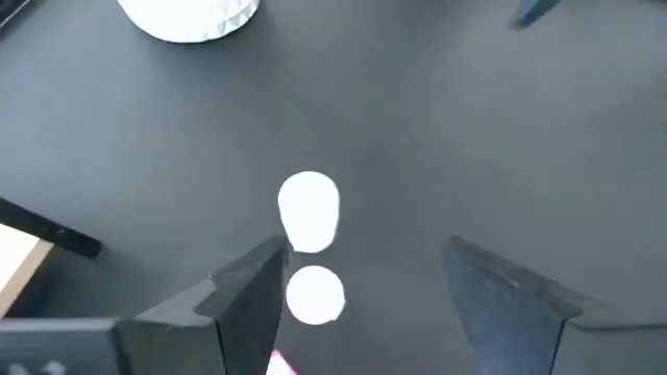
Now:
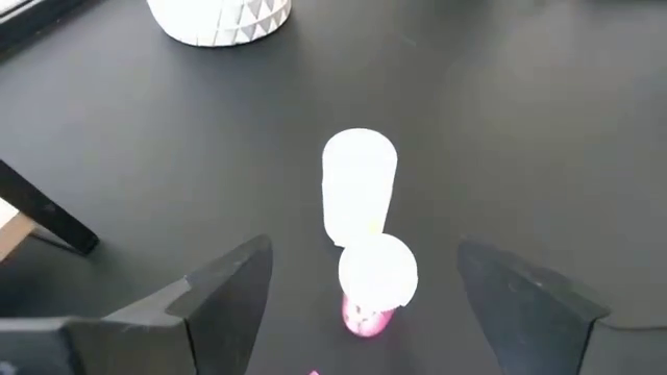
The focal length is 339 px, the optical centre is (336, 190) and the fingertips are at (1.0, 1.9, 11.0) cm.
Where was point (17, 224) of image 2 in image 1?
[38, 248]
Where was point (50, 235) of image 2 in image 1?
[62, 248]
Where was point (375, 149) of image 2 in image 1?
[321, 188]
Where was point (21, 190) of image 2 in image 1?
[34, 222]
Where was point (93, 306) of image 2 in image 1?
[105, 303]
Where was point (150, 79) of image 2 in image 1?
[130, 80]
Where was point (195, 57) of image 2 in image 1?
[171, 54]
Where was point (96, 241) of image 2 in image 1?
[100, 246]
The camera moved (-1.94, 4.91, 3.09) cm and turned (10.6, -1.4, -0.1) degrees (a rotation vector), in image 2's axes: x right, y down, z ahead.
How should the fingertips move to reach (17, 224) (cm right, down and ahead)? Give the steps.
Match in image 1: (38, 248)
Lens distortion: small
Corrected for the turn = (38, 248) rotated by (-10.6, 1.4, 0.1) degrees = (38, 313)
Disparity in y = 313 − 224 = 89 px
Pixels from centre = 313 − 190 = 123 px
Depth = (focal length × move down − pixels from centre × move ahead) / disparity = (339 × 4.91 − 123 × 3.09) / 89 = (1664.49 − 380.07) / 89 = 1284.42 / 89 = 14.4 cm
Right of the camera ≈ -13.8 cm
Down from the camera ≈ 1.4 cm
Offset = (right, down, depth) − fingertips = (-13.8, 1.4, 14.4) − (1.0, 1.9, 11.0) = (-14.8, -0.5, 3.4) cm
If I closed now, would that point be between the fingertips? no
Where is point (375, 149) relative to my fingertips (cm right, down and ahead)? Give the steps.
Match in image 1: (321, 188)
Lens distortion: small
Corrected for the turn = (321, 188) rotated by (-10.6, 1.4, 0.1) degrees = (329, 251)
Disparity in y = 251 − 149 = 102 px
Pixels from centre = 251 − 190 = 61 px
Depth = (focal length × move down − pixels from centre × move ahead) / disparity = (339 × 4.91 − 61 × 3.09) / 102 = (1664.49 − 188.49) / 102 = 1476 / 102 = 14.5 cm
Right of the camera = (x − centre x) × depth / focal length = (375 − 336) × 14.5 / 339 = 1.7 cm
Down from the camera = (y − centre y) × depth / focal length = (149 − 190) × 14.5 / 339 = -1.8 cm
Offset = (right, down, depth) − fingertips = (1.7, -1.8, 14.5) − (1.0, 1.9, 11.0) = (0.7, -3.7, 3.5) cm
If I closed now, would that point be between the fingertips? no
